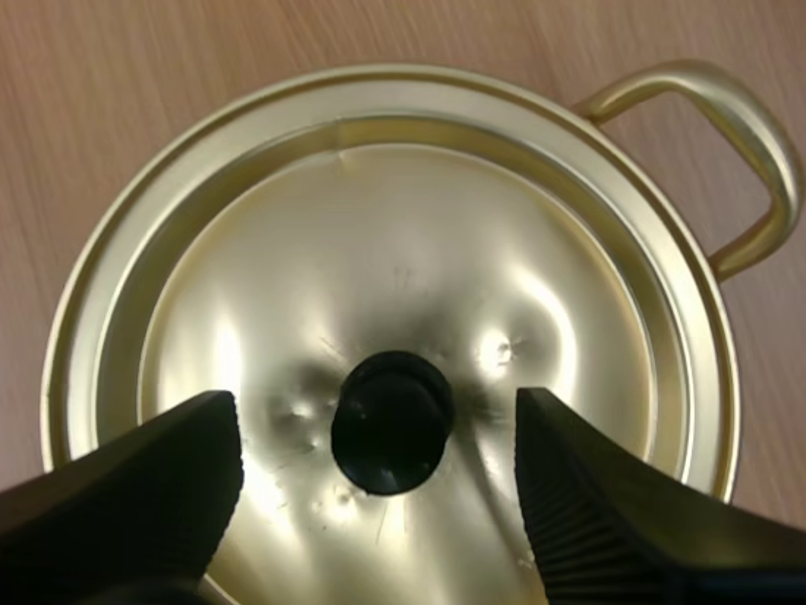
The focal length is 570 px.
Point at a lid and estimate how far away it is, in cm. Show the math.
Position in the image: (358, 214)
Edges: (52, 342), (730, 342)
Apparent span = 730 - 52 = 678 px
Physical span ≈ 17.0 cm
Depth = focal length * physical span / apparent span = 570 * 17.0 / 678 = 14.3 cm
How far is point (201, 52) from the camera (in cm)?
20.8
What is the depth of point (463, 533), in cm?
13.6
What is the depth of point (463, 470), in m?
0.14
